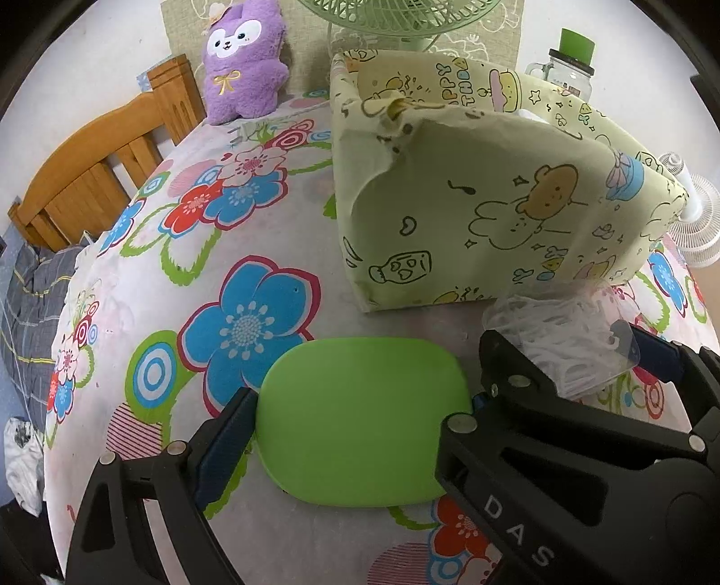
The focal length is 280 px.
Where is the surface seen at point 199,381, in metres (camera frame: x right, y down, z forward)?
(-0.085, 0.035, 0.122)

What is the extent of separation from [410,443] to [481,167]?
9.6 centimetres

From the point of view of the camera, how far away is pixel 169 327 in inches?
5.45

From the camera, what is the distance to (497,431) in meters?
0.06

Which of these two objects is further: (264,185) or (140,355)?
(264,185)

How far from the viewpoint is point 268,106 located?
290 mm

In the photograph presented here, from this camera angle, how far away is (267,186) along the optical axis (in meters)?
0.20

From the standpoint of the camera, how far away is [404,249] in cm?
9.1

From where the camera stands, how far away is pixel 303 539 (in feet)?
0.28

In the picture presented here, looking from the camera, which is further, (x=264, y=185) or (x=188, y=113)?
(x=188, y=113)

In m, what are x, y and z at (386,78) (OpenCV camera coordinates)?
(0.016, -0.165, 0.140)

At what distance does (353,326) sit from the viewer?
13.5cm

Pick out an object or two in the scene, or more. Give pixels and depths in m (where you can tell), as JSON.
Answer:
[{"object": "green case", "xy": [364, 423], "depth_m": 0.100}, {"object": "purple plush toy", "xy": [243, 62]}, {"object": "flowered tablecloth", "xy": [179, 279], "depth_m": 0.155}, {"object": "fabric bin", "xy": [473, 189], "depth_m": 0.068}]

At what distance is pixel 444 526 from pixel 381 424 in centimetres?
5.6

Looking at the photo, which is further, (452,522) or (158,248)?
(158,248)

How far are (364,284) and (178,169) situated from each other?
0.983 feet

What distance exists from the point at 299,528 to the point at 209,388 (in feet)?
0.26

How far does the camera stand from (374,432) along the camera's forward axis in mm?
99
